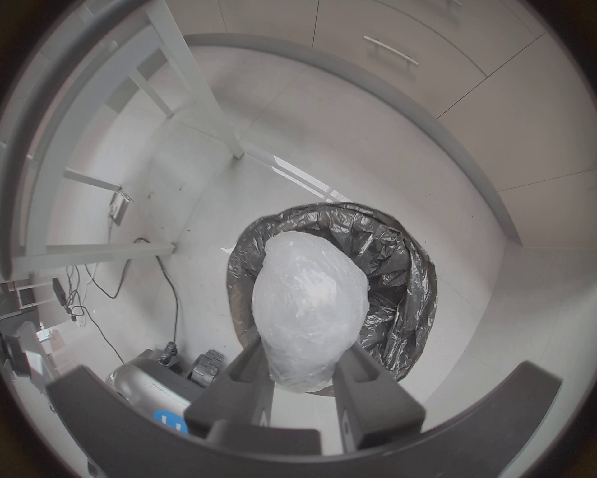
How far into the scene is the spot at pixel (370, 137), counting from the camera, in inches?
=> about 17.1 inches
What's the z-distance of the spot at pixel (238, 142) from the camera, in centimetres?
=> about 35.8 centimetres
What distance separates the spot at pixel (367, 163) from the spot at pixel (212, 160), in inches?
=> about 18.2 inches
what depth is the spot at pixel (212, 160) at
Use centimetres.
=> about 41.5 centimetres
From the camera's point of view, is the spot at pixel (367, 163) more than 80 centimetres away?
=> no
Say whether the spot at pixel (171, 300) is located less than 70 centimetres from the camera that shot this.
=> yes
